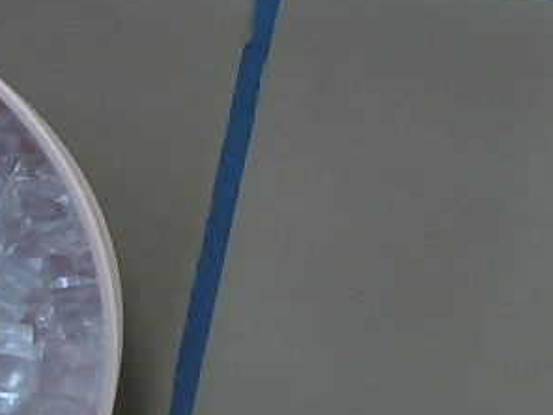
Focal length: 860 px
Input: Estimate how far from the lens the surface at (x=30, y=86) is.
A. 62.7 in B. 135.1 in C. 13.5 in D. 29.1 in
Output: C
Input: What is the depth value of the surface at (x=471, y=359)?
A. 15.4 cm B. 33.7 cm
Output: B
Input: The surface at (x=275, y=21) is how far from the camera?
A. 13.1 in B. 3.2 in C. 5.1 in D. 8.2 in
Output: A
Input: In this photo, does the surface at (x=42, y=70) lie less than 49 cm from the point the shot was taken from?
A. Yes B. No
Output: A
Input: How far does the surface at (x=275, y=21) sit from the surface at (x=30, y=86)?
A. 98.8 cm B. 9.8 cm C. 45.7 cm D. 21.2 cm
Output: B
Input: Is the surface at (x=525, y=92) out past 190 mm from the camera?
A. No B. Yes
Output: B
